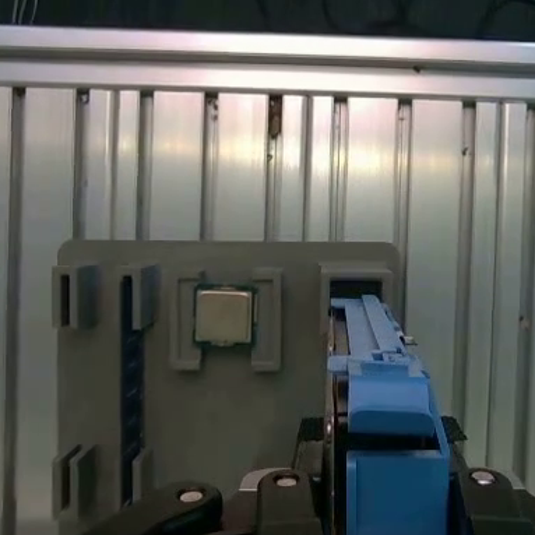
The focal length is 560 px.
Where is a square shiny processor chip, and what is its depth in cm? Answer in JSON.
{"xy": [225, 314], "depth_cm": 32.1}
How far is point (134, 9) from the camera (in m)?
1.181
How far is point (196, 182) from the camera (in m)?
0.342
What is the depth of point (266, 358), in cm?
32.6
